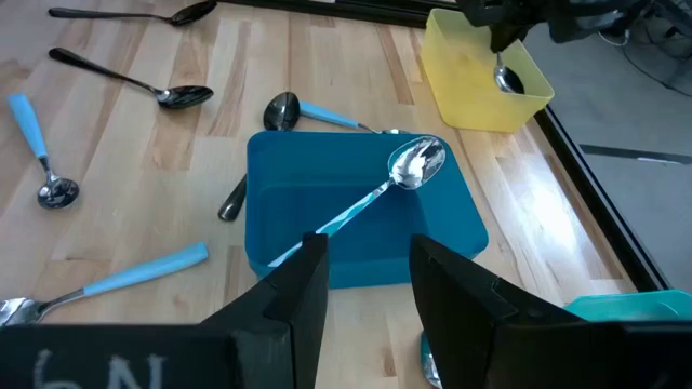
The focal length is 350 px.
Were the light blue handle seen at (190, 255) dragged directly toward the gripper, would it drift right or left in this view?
Right.

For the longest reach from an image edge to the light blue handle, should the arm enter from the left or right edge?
Right.

